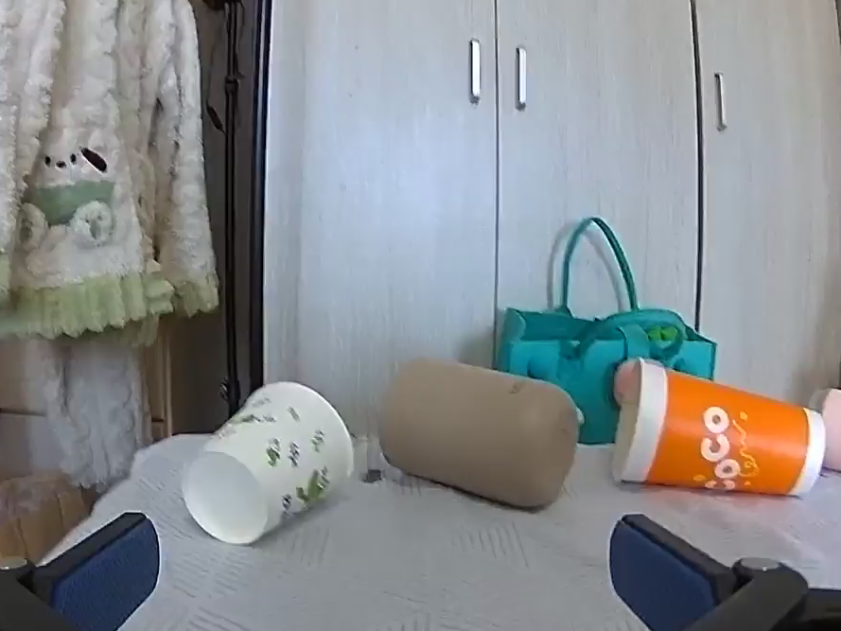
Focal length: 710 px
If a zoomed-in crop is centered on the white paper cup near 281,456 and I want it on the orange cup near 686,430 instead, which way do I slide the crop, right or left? right
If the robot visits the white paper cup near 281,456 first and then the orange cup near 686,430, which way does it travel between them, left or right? right
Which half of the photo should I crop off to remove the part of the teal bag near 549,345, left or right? right
